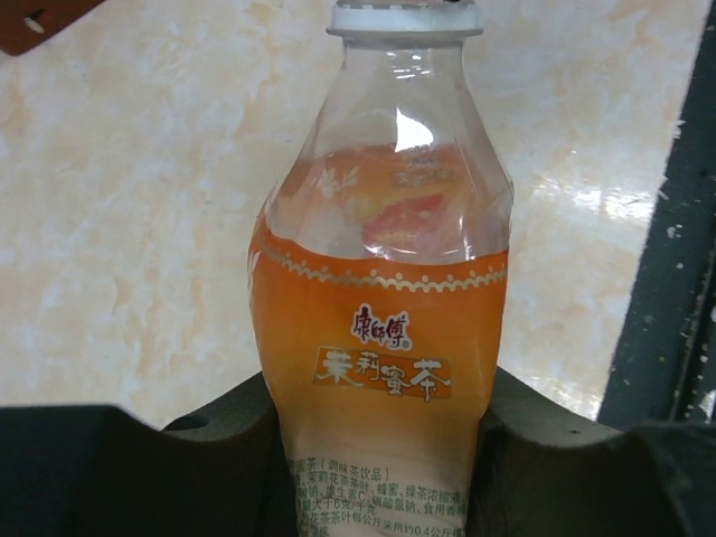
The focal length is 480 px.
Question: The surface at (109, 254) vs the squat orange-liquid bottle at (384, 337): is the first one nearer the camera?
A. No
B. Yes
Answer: A.

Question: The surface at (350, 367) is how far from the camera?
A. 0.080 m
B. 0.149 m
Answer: A.

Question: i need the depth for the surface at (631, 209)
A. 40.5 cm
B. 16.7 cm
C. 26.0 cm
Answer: C.

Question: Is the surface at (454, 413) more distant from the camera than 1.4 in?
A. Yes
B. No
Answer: A.

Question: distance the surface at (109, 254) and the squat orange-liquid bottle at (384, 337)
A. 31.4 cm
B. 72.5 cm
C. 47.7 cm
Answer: A.

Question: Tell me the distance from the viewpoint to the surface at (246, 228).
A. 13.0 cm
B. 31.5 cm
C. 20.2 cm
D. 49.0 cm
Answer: B.

